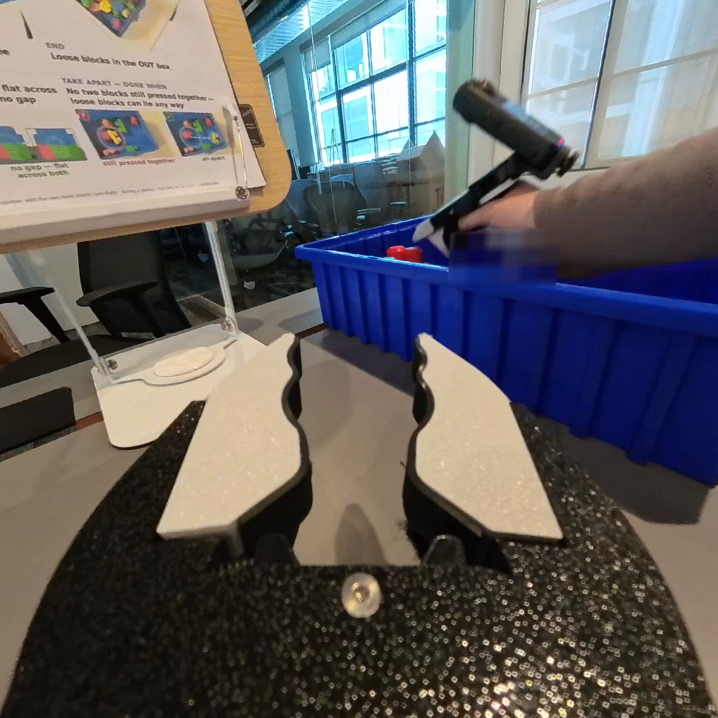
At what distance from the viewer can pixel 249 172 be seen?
34.6cm

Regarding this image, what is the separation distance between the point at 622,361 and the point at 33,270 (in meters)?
3.892

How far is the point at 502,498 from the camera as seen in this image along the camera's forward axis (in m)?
0.068

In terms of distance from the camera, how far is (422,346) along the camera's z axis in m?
0.118

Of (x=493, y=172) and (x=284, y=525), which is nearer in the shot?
(x=284, y=525)

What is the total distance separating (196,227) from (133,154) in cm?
384.9

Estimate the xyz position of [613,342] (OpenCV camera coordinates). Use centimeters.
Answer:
(13.9, -0.8, 18.3)

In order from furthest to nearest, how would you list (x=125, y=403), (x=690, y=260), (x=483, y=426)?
(x=125, y=403), (x=690, y=260), (x=483, y=426)

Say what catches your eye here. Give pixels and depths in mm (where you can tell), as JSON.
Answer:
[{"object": "white stand", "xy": [161, 377], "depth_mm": 347}, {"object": "red block", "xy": [403, 252]}, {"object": "blue bin", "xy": [563, 351], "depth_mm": 208}, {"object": "instruction sheet", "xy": [100, 92], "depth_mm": 273}]

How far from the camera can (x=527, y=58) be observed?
3.351 m

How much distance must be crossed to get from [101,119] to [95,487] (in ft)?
0.942

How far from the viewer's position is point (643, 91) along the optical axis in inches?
112.00

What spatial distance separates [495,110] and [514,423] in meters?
0.350

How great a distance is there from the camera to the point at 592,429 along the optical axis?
216 mm

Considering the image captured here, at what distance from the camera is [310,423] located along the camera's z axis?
267 millimetres

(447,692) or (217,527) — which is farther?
(217,527)

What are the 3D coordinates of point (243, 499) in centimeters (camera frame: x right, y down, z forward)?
(-2.3, 2.8, 6.7)

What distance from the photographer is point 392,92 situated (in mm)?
4259
